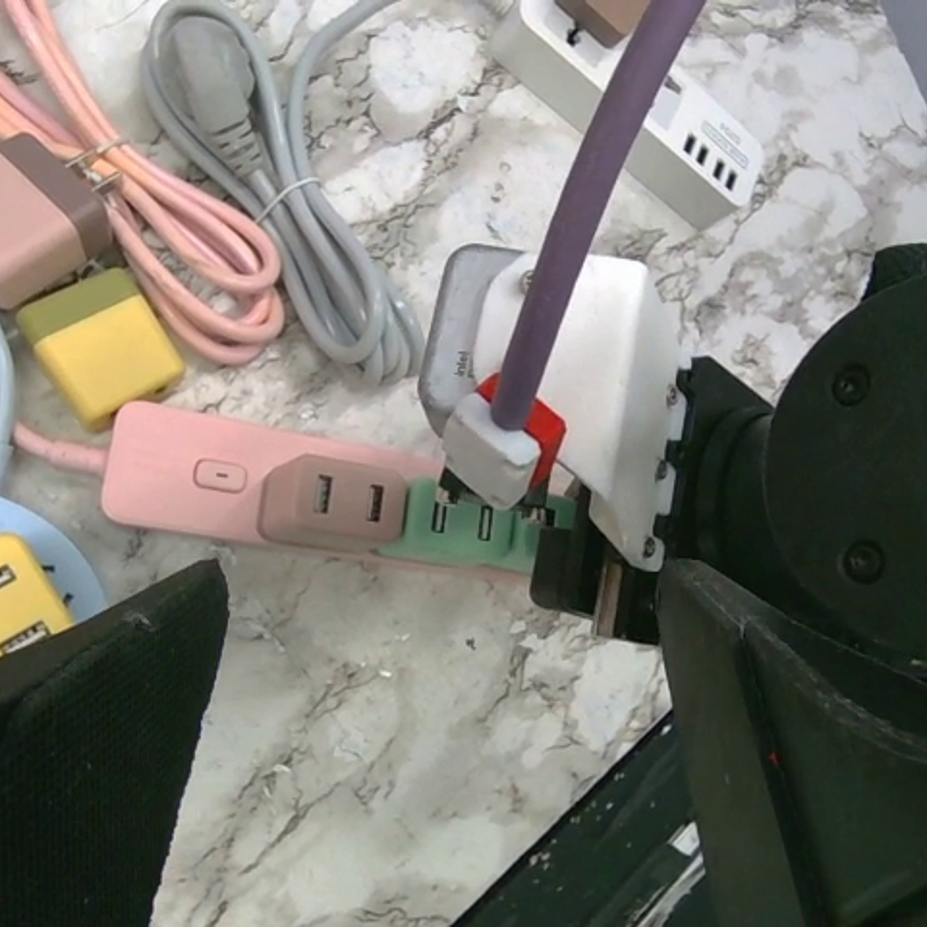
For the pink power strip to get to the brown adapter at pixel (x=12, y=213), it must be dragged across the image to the left.
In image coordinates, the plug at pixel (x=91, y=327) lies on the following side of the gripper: left.
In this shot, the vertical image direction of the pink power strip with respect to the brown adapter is down.
